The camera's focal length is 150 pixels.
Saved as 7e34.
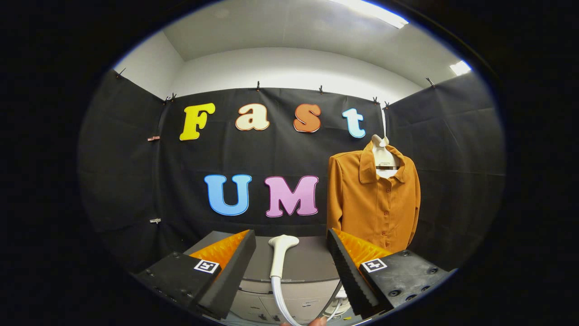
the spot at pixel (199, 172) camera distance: 834 mm
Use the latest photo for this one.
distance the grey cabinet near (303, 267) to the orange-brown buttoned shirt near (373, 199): 346 mm
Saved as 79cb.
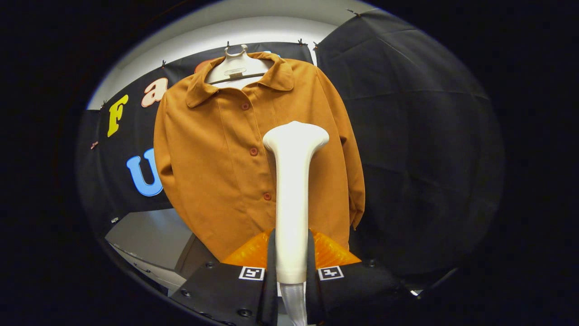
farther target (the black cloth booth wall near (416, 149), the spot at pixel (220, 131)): the black cloth booth wall near (416, 149)
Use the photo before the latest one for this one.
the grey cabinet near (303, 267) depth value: 365 mm
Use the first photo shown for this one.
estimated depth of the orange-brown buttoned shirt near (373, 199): 444 mm
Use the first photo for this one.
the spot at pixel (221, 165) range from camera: 875 mm
